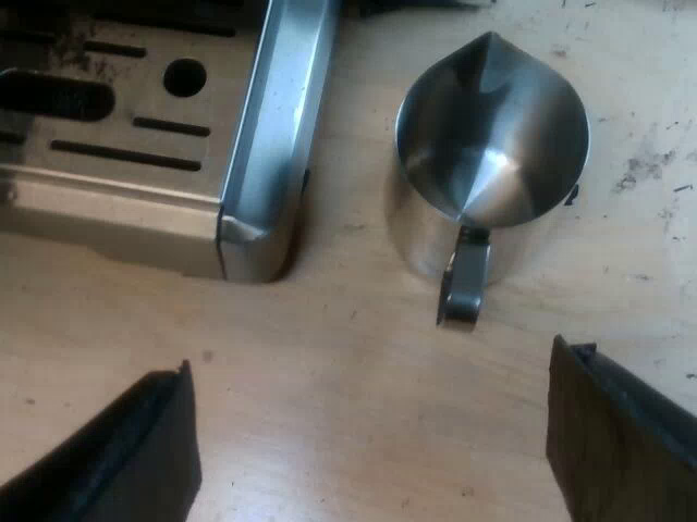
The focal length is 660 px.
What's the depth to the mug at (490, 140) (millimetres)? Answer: ~290 mm
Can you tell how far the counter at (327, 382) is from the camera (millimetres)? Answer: ~317 mm
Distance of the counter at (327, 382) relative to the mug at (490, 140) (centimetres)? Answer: ~13.4 cm
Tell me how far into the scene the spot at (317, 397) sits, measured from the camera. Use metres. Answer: ~0.315 m
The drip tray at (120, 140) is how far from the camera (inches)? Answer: ~11.4 in
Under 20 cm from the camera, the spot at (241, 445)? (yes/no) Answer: No
